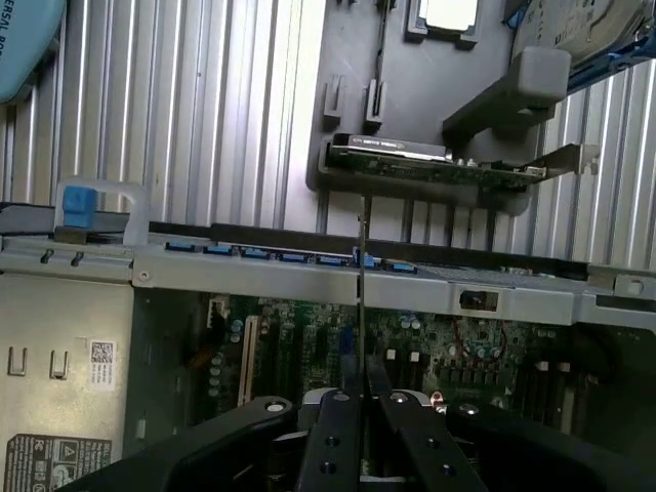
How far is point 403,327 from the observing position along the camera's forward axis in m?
0.351

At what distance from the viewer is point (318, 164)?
14.20 inches

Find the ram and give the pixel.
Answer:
(363,278)

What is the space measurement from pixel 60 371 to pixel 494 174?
30.0 cm

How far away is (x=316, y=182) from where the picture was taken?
36.3 centimetres

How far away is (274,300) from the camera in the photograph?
35.2cm

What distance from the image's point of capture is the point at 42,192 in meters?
0.350

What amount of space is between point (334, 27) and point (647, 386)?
1.253 feet

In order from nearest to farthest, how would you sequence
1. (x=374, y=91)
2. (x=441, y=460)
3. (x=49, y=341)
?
(x=441, y=460) < (x=49, y=341) < (x=374, y=91)

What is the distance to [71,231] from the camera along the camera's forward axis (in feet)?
0.654

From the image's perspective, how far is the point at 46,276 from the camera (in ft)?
0.644

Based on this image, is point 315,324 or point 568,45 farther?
point 315,324

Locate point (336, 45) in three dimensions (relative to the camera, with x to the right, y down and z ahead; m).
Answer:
(0.008, -0.182, 0.355)

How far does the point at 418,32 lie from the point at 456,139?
0.323ft

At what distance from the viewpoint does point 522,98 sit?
9.24 inches

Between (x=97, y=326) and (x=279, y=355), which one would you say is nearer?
(x=97, y=326)

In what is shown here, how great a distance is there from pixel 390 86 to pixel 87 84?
0.266m

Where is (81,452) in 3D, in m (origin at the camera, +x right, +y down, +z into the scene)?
(-0.125, 0.103, 0.204)
